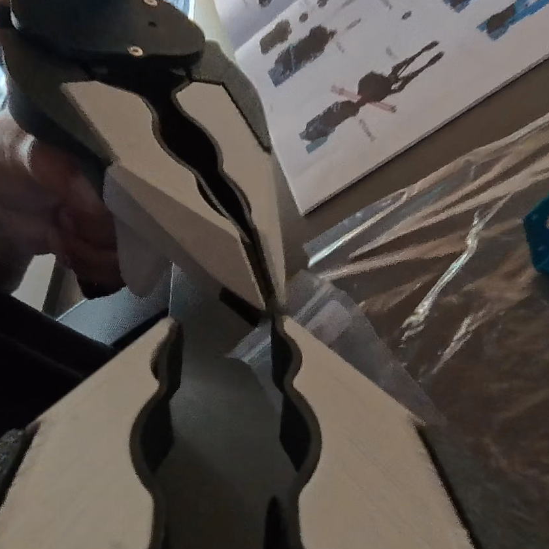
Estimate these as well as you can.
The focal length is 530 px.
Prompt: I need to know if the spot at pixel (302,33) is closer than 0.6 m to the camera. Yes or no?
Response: yes

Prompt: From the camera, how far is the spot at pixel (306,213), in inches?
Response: 10.7 in, roughly.

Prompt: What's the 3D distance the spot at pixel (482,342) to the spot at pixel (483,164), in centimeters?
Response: Roughly 8.3 cm.

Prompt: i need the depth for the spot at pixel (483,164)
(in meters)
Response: It's 0.229 m away.

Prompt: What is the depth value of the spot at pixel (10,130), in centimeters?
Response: The depth is 23.0 cm.

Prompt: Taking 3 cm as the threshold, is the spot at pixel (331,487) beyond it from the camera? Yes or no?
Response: yes

